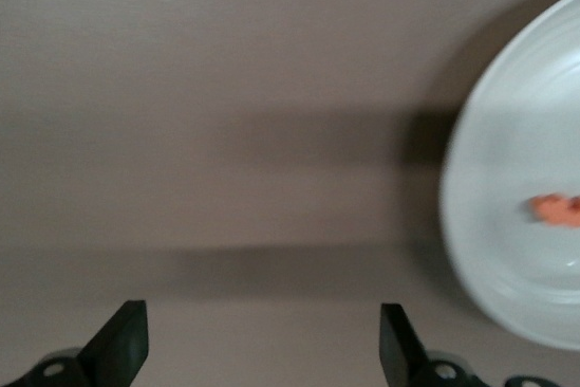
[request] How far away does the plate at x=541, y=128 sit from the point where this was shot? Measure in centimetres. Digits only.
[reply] 21.1
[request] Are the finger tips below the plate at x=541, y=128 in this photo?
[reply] yes
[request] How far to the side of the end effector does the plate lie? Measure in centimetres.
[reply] right: 14.0
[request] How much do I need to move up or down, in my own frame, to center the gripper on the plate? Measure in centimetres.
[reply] up: 7.3
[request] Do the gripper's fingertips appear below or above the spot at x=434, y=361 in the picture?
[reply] above
